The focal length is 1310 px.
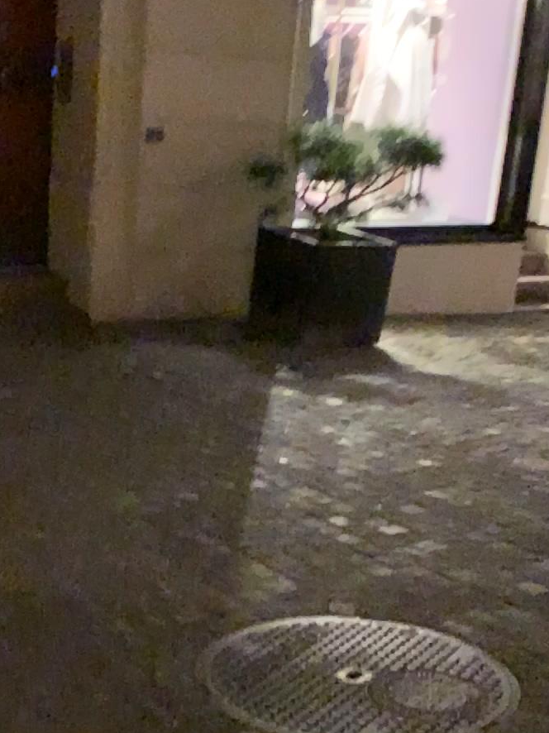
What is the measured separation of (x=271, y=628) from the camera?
10.3ft

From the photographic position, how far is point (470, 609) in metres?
3.32

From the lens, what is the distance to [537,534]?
4.00m

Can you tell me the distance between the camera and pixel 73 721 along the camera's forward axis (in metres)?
2.59

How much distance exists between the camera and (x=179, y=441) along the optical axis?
4876 millimetres
